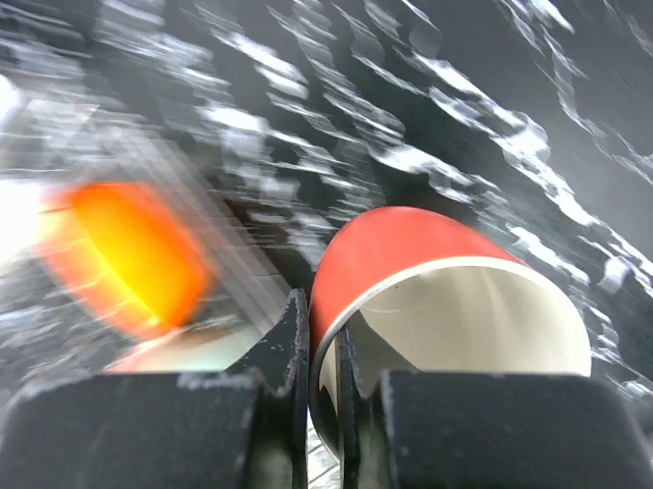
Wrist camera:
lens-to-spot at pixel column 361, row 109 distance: 30.3 centimeters
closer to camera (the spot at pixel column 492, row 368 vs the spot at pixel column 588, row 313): the spot at pixel column 492, row 368
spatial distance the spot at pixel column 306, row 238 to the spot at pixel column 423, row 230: 20.6 centimeters
